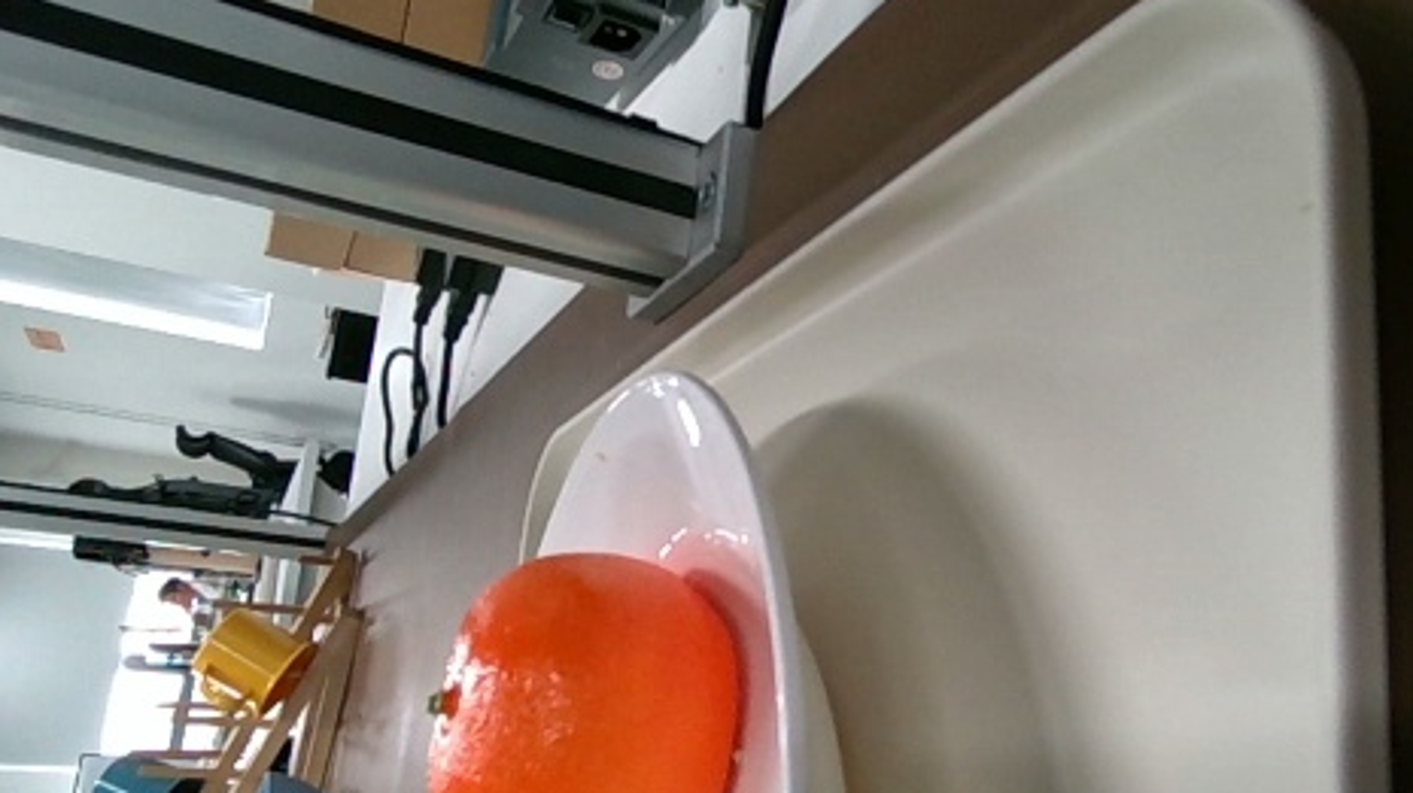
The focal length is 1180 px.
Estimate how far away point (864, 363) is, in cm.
24.9
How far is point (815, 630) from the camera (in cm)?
25.0
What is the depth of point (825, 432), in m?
0.260
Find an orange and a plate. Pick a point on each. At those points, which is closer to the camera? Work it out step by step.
Orange: pixel (584, 736), depth ≈ 22.3 cm
Plate: pixel (660, 487), depth ≈ 27.1 cm
Depths: 22.3 < 27.1
Closer to the camera: orange
